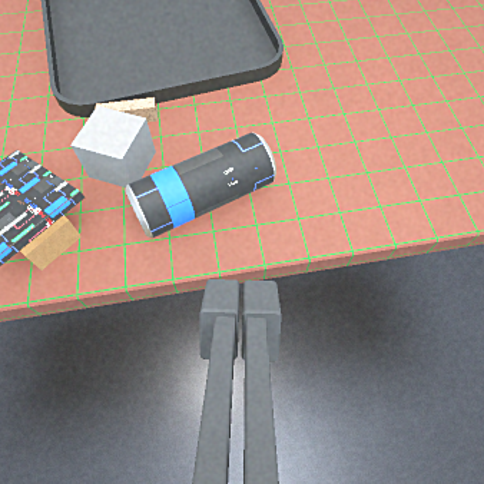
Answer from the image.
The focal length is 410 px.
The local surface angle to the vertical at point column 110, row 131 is 90°.
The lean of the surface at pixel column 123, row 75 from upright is 90°.
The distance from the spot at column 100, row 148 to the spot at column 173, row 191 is 3.3 inches.
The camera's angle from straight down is 26°.
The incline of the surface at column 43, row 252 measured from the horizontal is 89°.
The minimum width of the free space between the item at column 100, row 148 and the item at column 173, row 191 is 0.6 inches.
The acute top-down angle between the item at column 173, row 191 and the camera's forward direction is 61°.
